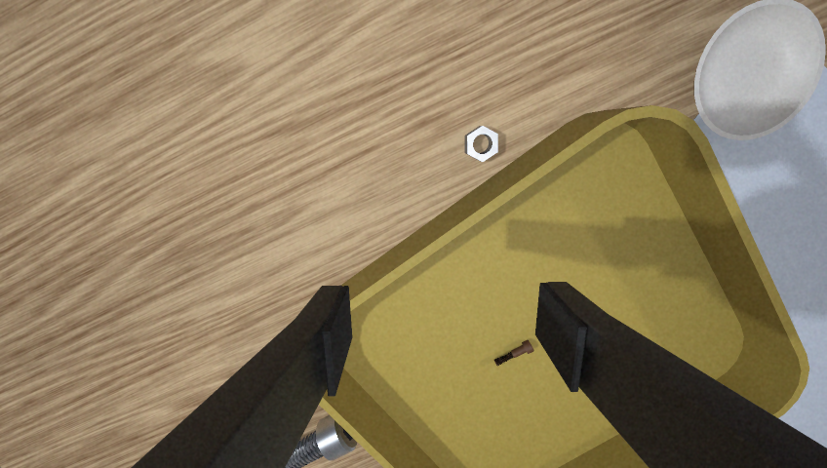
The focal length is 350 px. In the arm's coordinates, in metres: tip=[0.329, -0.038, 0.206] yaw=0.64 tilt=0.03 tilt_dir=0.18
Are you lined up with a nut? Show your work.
Nut: pixel (491, 146)
Where the gripper would land: (422, 217)
Gap right in the image ≈ 0.044 m
Gap up in the image ≈ 0.047 m
Image right, in the arm's axes = (cos(yaw), sin(yaw)) = (cos(0.64), sin(0.64)) = (0.802, 0.597)
Image up, in the arm's axes = (-sin(yaw), cos(yaw)) = (-0.597, 0.802)
Move = gap right × image right + gap up × image up = 0.044 × (0.802, 0.597) + 0.047 × (-0.597, 0.802) = (0.007, 0.064) m
New position = tip + move = (0.329, -0.038) + (0.007, 0.064) = (0.336, 0.026) m
Distance to move = √(0.007² + 0.064²) = 0.064 m
Lined up (within 0.02 m)? 0.064 ≥ 0.02, so no
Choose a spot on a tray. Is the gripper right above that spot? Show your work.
Tray: pixel (589, 232)
Where the gripper would land: (422, 217)
Gap right in the image ≈ 0.118 m
Gap up in the image ≈ -0.013 m
Image right, in the arm's axes = (cos(yaw), sin(yaw)) = (cos(0.64), sin(0.64)) = (0.802, 0.597)
Image up, in the arm's axes = (-sin(yaw), cos(yaw)) = (-0.597, 0.802)
Move = gap right × image right + gap up × image up = 0.118 × (0.802, 0.597) + (-0.013) × (-0.597, 0.802) = (0.102, 0.060) m
New position = tip + move = (0.329, -0.038) + (0.102, 0.060) = (0.431, 0.022) m
Distance to move = √(0.102² + 0.060²) = 0.118 m
Lined up (within 0.02 m)? 0.118 ≥ 0.02, so no
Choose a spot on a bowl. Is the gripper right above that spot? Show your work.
Bowl: pixel (760, 69)
Where the gripper would land: (422, 217)
Gap right in the image ≈ 0.210 m
Gap up in the image ≈ 0.092 m
Image right, in the arm's axes = (cos(yaw), sin(yaw)) = (cos(0.64), sin(0.64)) = (0.802, 0.597)
Image up, in the arm's axes = (-sin(yaw), cos(yaw)) = (-0.597, 0.802)
Move = gap right × image right + gap up × image up = 0.210 × (0.802, 0.597) + 0.092 × (-0.597, 0.802) = (0.113, 0.199) m
New position = tip + move = (0.329, -0.038) + (0.113, 0.199) = (0.442, 0.161) m
Distance to move = √(0.113² + 0.199²) = 0.229 m
Lined up (within 0.02 m)? 0.229 ≥ 0.02, so no
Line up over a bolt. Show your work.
Bolt: pixel (515, 353)
Where the gripper would land: (422, 217)
Gap right in the image ≈ 0.069 m
Gap up in the image ≈ -0.105 m
Image right, in the arm's axes = (cos(yaw), sin(yaw)) = (cos(0.64), sin(0.64)) = (0.802, 0.597)
Image up, in the arm's axes = (-sin(yaw), cos(yaw)) = (-0.597, 0.802)
Move = gap right × image right + gap up × image up = 0.069 × (0.802, 0.597) + (-0.105) × (-0.597, 0.802) = (0.118, -0.043) m
New position = tip + move = (0.329, -0.038) + (0.118, -0.043) = (0.447, -0.081) m
Distance to move = √(0.118² + (-0.043)²) = 0.126 m
Lined up before moving (within 0.02 m)? 0.126 ≥ 0.02, so no
